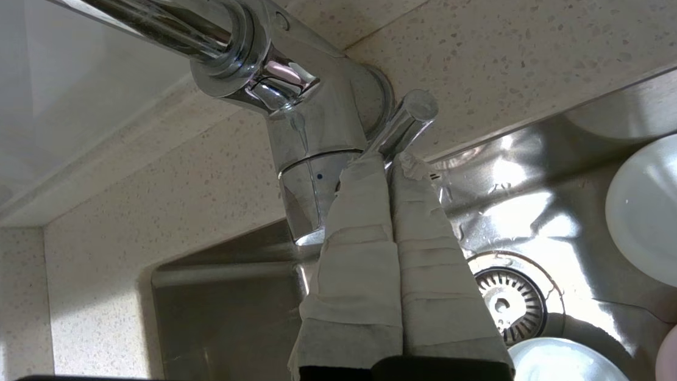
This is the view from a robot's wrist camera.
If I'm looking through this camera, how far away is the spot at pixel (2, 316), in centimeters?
40.3 centimeters.
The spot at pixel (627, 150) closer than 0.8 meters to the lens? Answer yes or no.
Yes.
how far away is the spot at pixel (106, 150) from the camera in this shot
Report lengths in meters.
0.334 meters.
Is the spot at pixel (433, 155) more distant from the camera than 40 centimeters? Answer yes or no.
No.
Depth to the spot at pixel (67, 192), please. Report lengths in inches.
15.1 inches.
